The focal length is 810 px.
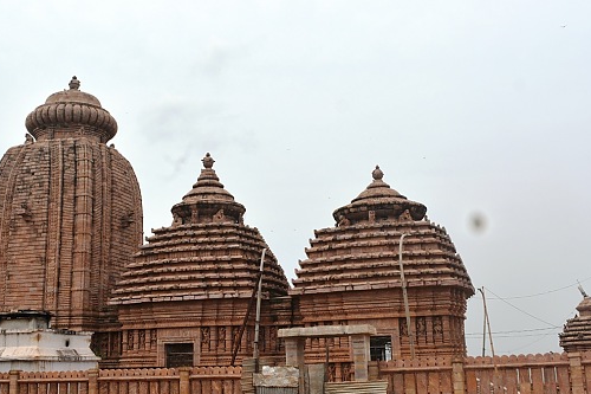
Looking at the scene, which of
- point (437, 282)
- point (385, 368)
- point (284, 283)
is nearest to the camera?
point (385, 368)

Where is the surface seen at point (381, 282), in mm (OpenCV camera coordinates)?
(3019, 2998, 28751)

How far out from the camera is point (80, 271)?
3545 cm

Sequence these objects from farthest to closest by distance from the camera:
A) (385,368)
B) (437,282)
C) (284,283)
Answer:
(284,283) > (437,282) > (385,368)

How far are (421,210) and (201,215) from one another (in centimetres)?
960

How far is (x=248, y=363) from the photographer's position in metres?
21.7

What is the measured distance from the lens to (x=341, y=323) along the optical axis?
2908 cm

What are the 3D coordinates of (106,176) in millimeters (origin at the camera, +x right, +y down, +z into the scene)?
(-8869, -942, 37973)

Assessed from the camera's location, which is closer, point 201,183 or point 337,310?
point 337,310

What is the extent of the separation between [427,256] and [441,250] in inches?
33.3

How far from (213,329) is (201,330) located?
1.69 feet

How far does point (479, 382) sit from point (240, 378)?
646 centimetres

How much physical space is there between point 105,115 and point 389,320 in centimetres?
1917

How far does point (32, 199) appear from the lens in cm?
3679

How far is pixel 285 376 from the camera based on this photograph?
67.5 ft

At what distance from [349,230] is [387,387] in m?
10.1

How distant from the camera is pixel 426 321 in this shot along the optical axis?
1119 inches

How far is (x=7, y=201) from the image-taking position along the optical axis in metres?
37.5

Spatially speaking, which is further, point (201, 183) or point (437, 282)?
point (201, 183)

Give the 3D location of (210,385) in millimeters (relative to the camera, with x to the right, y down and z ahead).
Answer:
(-2383, 5290, 23018)

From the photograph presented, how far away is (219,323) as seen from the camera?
102ft

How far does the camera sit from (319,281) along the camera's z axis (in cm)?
2985

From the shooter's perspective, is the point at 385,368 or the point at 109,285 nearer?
the point at 385,368
